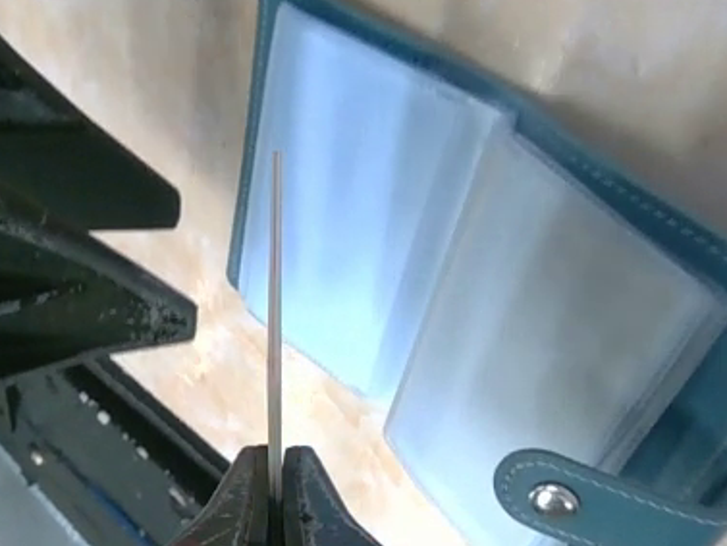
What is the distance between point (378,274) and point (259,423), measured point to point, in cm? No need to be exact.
11 centimetres.

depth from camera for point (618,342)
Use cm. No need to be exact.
17 centimetres.

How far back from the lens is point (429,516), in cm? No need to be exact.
26 centimetres.

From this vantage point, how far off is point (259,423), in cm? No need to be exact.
31 centimetres.

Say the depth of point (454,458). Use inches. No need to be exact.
8 inches.

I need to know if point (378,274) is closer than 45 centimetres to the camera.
Yes.

